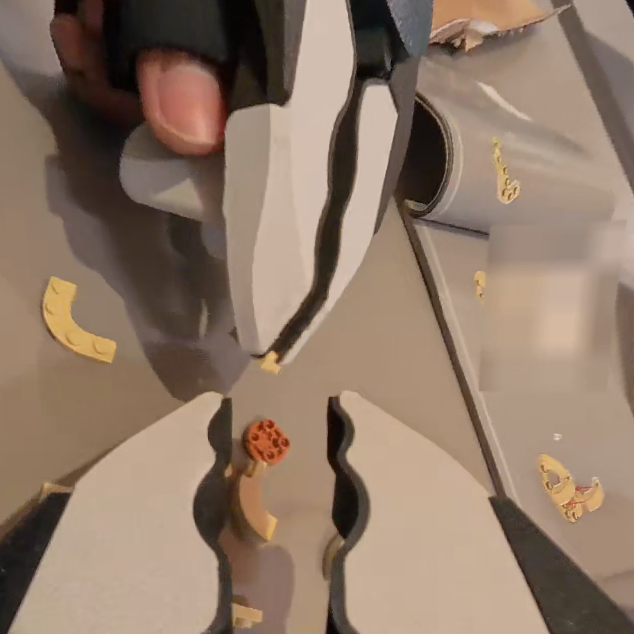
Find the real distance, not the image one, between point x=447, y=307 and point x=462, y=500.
0.193 meters.
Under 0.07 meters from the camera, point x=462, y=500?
No.
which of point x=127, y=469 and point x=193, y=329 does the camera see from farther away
Point x=193, y=329.
